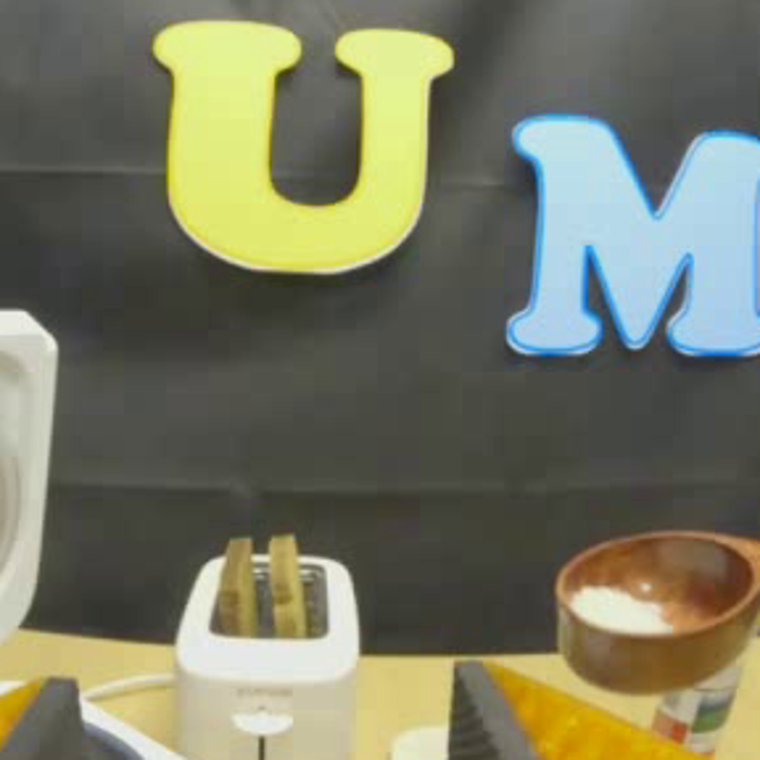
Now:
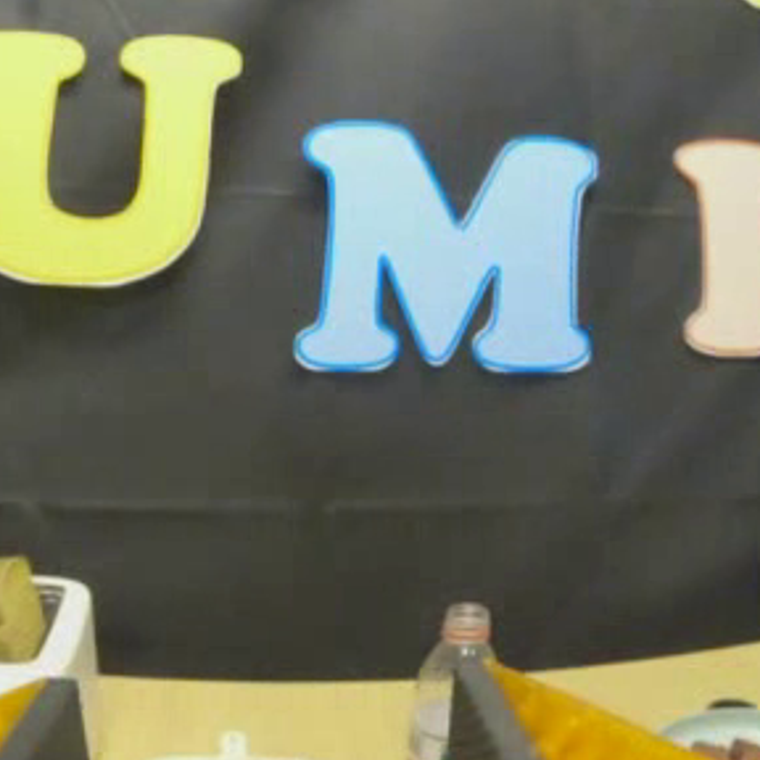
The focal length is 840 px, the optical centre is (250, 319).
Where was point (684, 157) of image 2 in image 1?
out of view
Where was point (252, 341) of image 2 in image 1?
[465, 326]
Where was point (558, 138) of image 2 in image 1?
[740, 133]
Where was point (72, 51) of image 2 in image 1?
[288, 43]
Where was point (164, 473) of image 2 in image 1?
[384, 455]
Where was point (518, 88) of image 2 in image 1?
[702, 85]
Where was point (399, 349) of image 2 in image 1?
[602, 334]
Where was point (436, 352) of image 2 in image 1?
[635, 336]
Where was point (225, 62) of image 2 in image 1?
[438, 56]
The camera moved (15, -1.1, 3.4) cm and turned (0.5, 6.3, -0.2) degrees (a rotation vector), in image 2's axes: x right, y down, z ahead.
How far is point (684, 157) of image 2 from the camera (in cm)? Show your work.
Match in image 1: out of view, so can't triangulate
Depth by eye ≈ 95.8 cm
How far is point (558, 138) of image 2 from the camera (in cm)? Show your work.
Match in image 1: (740, 133)
Lens distortion: too large to triangulate
Depth by eye ≈ 95.9 cm
